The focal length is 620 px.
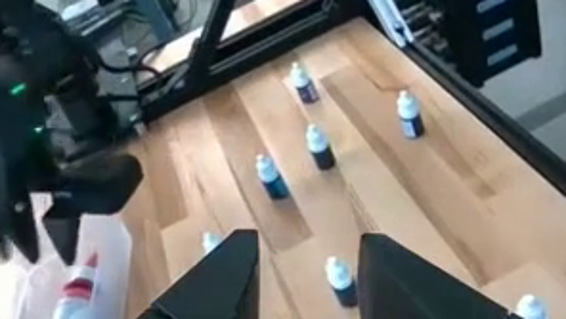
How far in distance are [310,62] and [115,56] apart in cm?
30.7

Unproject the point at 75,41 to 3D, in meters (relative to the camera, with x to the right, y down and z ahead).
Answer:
(-0.247, -0.141, 0.727)

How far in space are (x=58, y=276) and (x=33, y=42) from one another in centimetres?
26.1

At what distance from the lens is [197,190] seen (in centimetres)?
66.1

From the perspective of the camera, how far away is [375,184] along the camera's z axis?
1.881ft

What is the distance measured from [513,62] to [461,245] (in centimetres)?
50.0

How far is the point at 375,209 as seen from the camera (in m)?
0.551

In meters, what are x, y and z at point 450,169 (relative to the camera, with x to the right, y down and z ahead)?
(0.148, 0.008, 0.555)

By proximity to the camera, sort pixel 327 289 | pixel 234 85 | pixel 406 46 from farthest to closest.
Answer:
pixel 234 85, pixel 406 46, pixel 327 289

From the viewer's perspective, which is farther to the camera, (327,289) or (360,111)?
(360,111)

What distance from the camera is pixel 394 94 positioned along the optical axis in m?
0.666

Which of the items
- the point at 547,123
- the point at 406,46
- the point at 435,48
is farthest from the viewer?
the point at 547,123

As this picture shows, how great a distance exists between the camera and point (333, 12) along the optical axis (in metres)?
0.806

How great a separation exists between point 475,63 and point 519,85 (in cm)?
116.9

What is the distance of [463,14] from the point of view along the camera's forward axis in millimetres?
844

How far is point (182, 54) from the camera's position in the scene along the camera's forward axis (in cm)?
88.5

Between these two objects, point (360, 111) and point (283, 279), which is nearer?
point (283, 279)

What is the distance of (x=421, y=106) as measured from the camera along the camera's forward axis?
2.087 feet

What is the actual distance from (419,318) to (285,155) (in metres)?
0.573

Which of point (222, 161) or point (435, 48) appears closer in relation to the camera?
point (222, 161)

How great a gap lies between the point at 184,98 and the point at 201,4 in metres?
2.530

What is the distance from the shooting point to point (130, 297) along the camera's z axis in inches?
22.63

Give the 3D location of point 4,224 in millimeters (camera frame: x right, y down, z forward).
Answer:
(-200, 47, 438)
